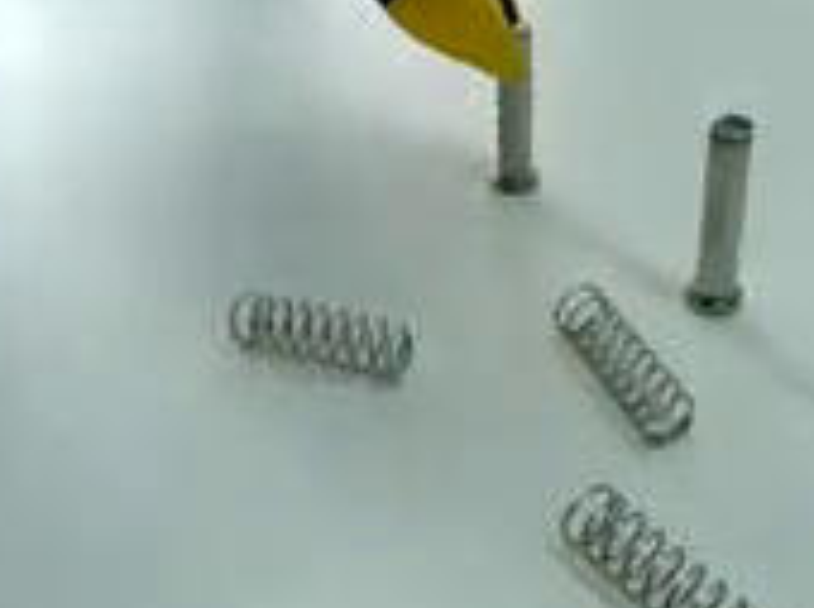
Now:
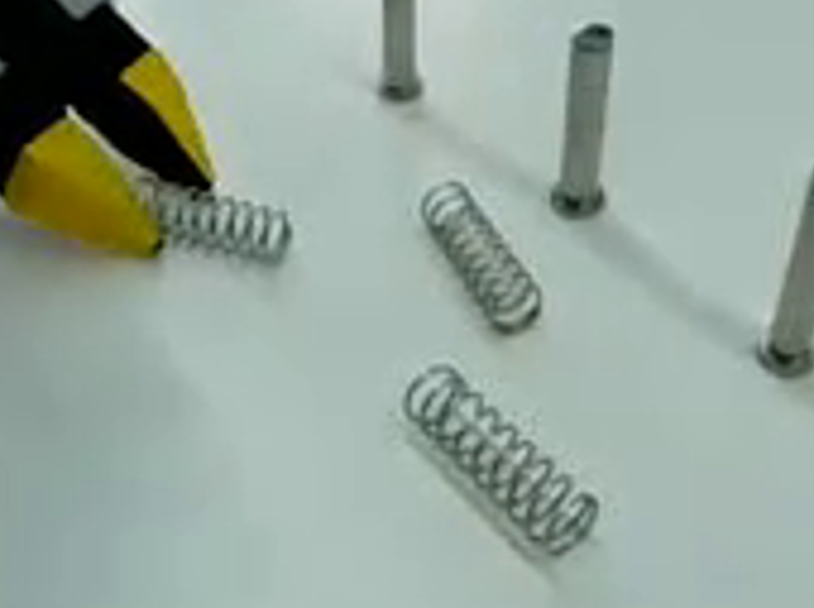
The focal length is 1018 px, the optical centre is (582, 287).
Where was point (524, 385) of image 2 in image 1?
[678, 499]
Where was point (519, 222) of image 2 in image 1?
[655, 323]
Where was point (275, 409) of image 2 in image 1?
[415, 534]
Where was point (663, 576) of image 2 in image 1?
out of view
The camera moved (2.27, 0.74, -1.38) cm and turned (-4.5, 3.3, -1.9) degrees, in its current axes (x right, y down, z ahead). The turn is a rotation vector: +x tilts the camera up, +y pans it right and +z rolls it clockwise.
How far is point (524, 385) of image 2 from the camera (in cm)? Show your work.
In image 1: (678, 499)
Lens distortion: small
With the camera's turn undone = (678, 499) rotated by (4.5, -3.3, 1.9) degrees = (613, 418)
Shift in x = 613 - 524 = 89 px
Pixels from centre = 613 - 582 = 31 px
Depth = (focal length * move right - pixels from centre * move ahead) / shift = (1018 * 2.27 - 31 * (-1.38)) / 89 = (2310.86 - (-42.78)) / 89 = 2353.64 / 89 = 26.4 cm
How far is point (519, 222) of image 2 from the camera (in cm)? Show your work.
In image 1: (655, 323)
Lens distortion: small
With the camera's turn undone = (655, 323) rotated by (4.5, -3.3, 1.9) degrees = (596, 244)
Shift in x = 596 - 519 = 77 px
Pixels from centre = 596 - 582 = 14 px
Depth = (focal length * move right - pixels from centre * move ahead) / shift = (1018 * 2.27 - 14 * (-1.38)) / 77 = (2310.86 - (-19.32)) / 77 = 2330.18 / 77 = 30.3 cm
